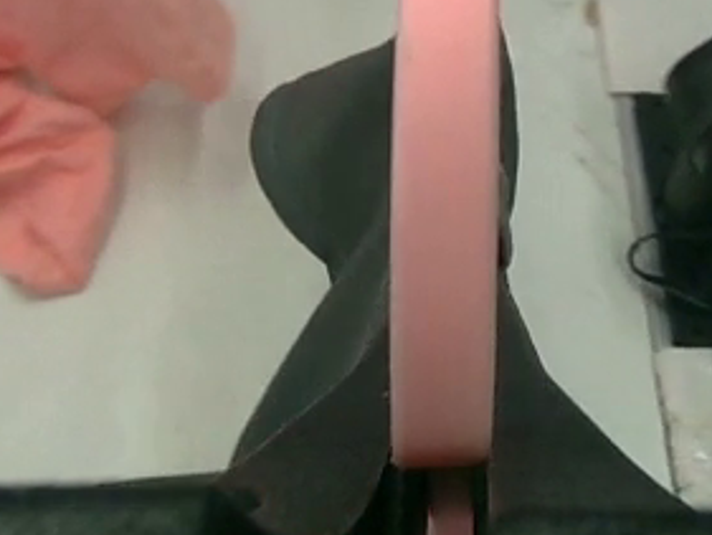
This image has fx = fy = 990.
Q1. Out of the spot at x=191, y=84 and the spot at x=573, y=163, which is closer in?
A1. spot at x=191, y=84

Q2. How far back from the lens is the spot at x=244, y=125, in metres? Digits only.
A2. 0.669

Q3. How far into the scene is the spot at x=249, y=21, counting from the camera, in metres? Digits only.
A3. 0.718

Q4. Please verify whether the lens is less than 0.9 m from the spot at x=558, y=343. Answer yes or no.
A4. yes

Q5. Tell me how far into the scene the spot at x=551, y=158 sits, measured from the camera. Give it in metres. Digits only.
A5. 0.669

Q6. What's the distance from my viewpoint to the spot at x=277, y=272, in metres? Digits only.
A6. 0.614

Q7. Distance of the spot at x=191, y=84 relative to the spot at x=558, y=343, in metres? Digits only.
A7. 0.264

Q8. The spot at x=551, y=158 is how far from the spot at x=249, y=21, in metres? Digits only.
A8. 0.239

